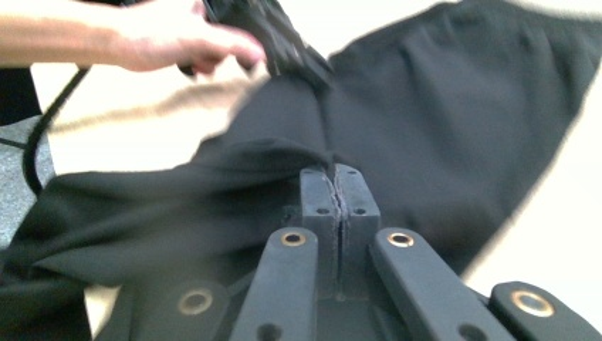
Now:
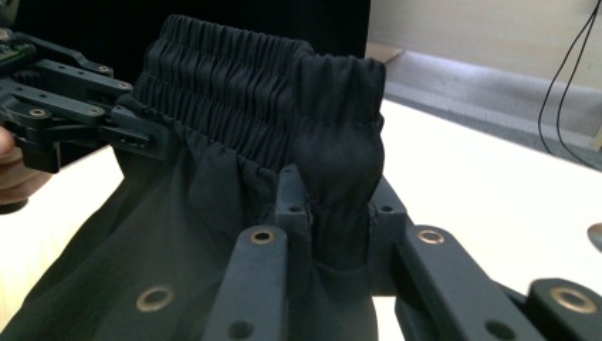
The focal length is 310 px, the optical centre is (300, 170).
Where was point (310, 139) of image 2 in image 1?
moved
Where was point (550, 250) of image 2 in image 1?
out of view
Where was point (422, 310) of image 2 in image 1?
on the gripper
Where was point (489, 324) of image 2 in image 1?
on the gripper
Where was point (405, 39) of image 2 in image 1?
out of view
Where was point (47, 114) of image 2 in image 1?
moved
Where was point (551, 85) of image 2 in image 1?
out of view
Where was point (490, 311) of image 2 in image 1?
on the gripper
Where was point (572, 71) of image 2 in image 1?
out of view
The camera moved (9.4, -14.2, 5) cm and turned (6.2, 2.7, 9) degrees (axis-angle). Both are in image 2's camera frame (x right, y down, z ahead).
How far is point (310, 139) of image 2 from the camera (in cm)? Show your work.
Same point in image 1: it moved, so can't triangulate
Depth by eye ≈ 8.0 cm
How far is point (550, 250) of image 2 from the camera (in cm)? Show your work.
Same point in image 1: out of view, so can't triangulate
Depth by eye ≈ 26.0 cm
